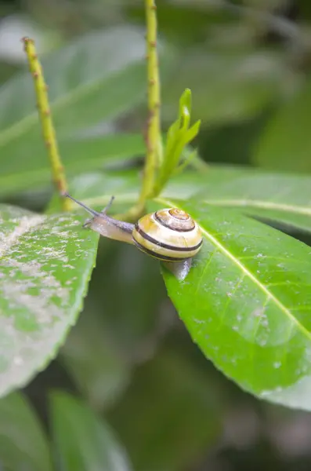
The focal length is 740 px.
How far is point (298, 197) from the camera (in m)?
0.261
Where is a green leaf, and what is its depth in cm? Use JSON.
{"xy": [177, 140], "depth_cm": 21.5}
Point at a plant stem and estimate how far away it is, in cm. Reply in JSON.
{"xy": [46, 122], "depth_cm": 22.1}
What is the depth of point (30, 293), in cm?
18.1
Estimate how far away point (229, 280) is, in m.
0.203
